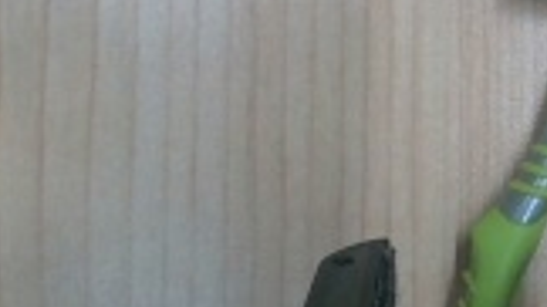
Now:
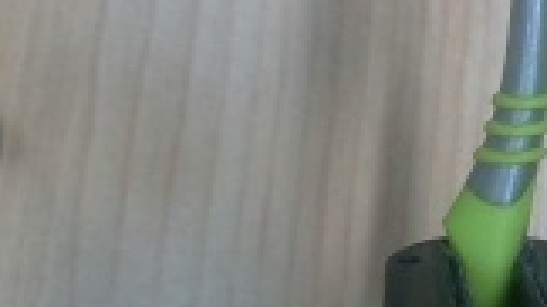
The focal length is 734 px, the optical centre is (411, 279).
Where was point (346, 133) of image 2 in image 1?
[271, 72]
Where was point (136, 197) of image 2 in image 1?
[55, 161]
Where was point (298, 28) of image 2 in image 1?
out of view
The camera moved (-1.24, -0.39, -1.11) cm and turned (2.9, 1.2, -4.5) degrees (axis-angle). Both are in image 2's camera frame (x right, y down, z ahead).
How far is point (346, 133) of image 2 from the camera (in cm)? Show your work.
Same point in image 1: (271, 72)
Lens distortion: small
Without the rotation = (271, 72) rotated by (-2.9, -1.2, 4.5) degrees = (272, 100)
Parallax in x = 272 - 346 = -74 px
Pixels from centre = 272 - 411 = -139 px
Depth = (focal length × move right - pixels from centre × move ahead) / parallax = (734 × (-1.24) - (-139) × (-1.11)) / (-74) = (-910.16 - 154.29) / (-74) = -1064.45 / (-74) = 14.4 cm
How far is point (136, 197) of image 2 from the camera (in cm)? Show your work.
Same point in image 1: (55, 161)
Lens distortion: small
Without the rotation = (55, 161) rotated by (-2.9, -1.2, 4.5) degrees = (48, 170)
Parallax in x = 48 - 136 = -88 px
Pixels from centre = 48 - 411 = -363 px
Depth = (focal length × move right - pixels from centre × move ahead) / parallax = (734 × (-1.24) - (-363) × (-1.11)) / (-88) = (-910.16 - 402.93) / (-88) = -1313.09 / (-88) = 14.9 cm
